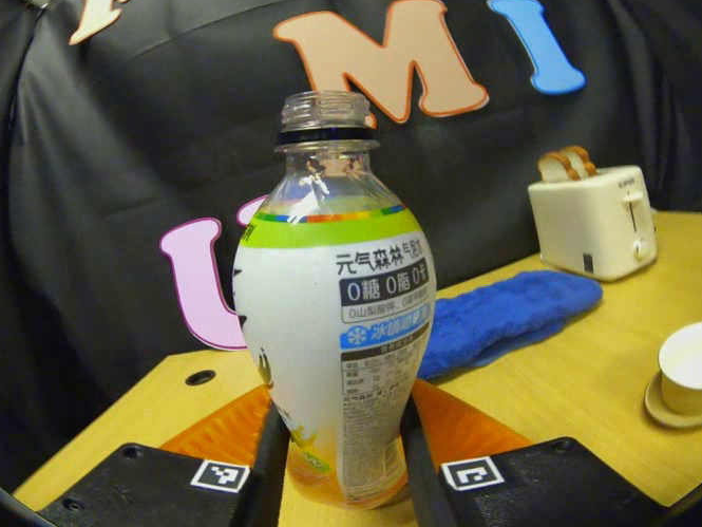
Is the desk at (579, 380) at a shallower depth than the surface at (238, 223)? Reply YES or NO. YES
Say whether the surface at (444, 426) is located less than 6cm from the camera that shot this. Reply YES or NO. NO
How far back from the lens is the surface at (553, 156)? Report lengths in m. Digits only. 0.433
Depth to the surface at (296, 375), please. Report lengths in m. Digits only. 0.083
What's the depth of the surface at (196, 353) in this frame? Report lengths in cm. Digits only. 58.1
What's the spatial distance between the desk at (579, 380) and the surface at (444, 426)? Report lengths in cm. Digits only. 21.1
